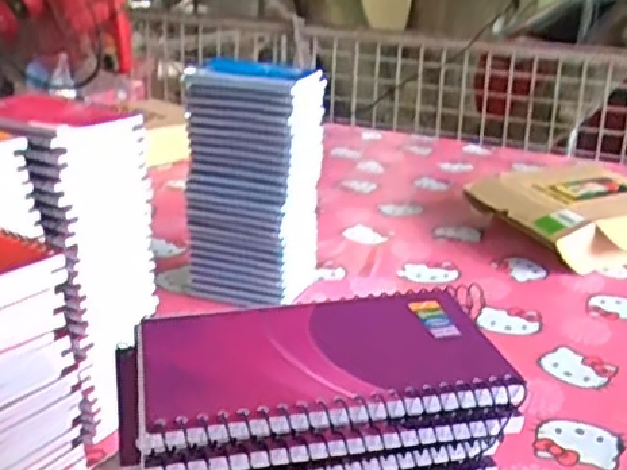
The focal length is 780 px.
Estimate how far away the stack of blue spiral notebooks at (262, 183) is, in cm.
92.0
